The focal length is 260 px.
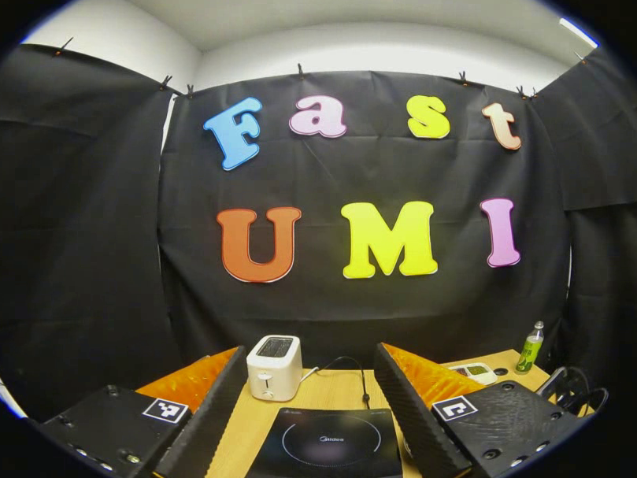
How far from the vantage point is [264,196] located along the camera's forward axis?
0.863 m

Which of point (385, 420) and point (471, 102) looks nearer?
point (385, 420)

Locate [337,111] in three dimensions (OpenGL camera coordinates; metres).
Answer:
(0.075, 0.561, -0.858)

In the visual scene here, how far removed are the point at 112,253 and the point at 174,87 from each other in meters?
0.973

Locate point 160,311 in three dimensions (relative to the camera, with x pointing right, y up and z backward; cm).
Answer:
(-60.2, -31.3, -78.5)

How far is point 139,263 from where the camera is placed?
0.741 m

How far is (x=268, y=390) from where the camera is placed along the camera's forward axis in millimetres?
513

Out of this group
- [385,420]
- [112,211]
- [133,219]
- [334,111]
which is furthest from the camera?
[334,111]

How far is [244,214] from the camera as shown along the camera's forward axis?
855 mm

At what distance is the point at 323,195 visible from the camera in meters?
0.852

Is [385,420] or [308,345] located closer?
[385,420]

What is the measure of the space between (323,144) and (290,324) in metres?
0.741

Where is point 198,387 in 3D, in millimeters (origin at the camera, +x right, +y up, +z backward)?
(-56, -79, -88)

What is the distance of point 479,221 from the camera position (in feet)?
2.604

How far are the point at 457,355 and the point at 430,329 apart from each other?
0.200 m

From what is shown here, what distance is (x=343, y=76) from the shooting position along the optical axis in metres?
0.874

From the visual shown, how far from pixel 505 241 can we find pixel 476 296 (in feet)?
0.876

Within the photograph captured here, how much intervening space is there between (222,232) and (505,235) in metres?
1.068

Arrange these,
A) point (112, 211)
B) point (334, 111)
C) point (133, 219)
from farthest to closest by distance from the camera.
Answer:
point (334, 111)
point (133, 219)
point (112, 211)

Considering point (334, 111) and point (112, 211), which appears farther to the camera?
point (334, 111)

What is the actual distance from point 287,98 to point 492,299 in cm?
121.6

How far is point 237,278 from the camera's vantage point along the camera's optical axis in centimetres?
85.0

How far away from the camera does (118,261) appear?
657 mm
